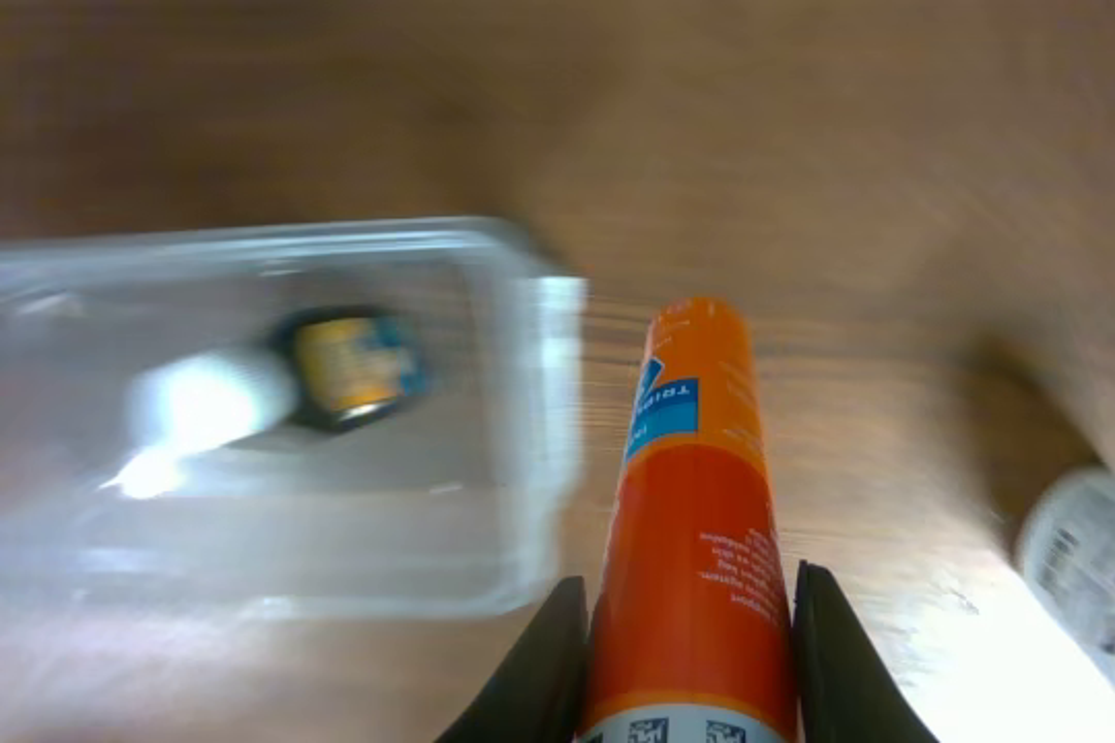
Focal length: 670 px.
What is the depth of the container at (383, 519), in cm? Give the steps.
Actual size ~ 20.6 cm
Edge pixels: (292, 228), (292, 616)
Size in pixels = 616 - 228 = 388 px
Distance = focal length * actual size / size in pixels = 670 * 20.6 / 388 = 35.6 cm
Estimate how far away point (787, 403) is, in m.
0.311
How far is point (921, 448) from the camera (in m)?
0.306
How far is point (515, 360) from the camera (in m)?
0.324
